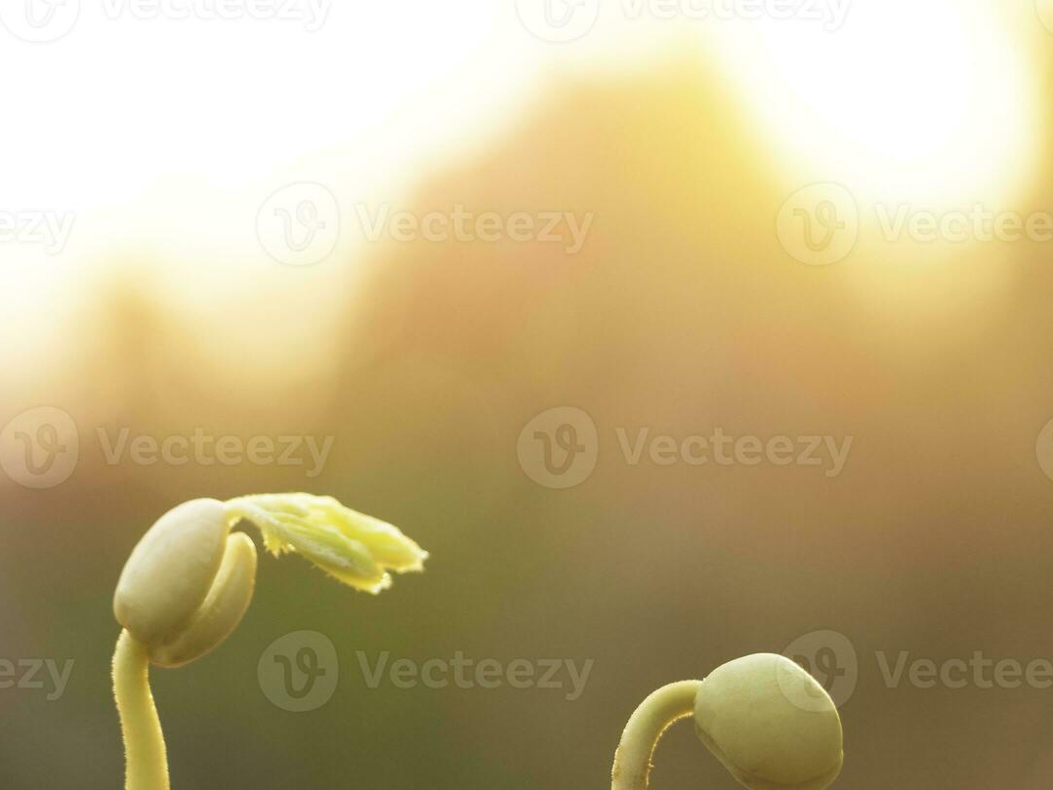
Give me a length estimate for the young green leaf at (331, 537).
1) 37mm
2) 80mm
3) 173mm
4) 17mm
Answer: 4
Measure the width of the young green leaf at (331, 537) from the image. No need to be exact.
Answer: 6mm
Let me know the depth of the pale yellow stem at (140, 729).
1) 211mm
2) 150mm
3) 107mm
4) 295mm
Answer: 2
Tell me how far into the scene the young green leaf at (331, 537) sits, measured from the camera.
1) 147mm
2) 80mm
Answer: 1
